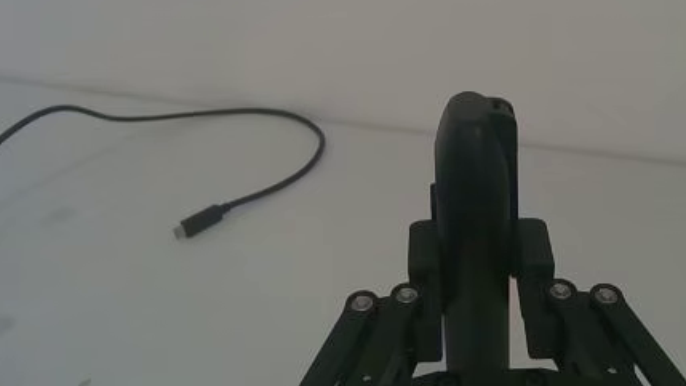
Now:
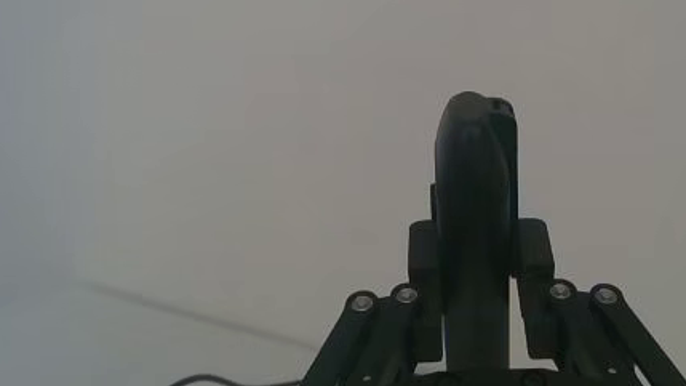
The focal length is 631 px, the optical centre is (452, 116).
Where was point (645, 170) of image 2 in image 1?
out of view
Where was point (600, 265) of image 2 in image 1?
out of view
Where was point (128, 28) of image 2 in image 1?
out of view
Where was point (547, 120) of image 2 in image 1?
out of view
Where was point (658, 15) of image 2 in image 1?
out of view
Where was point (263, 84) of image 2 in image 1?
out of view
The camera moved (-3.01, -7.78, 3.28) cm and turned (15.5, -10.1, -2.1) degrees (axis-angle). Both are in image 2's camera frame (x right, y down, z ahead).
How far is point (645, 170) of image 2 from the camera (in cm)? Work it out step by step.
Same point in image 1: out of view, so can't triangulate
Depth: about 46.5 cm
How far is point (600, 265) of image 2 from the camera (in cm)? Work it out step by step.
Same point in image 1: out of view, so can't triangulate
Depth: about 49.2 cm
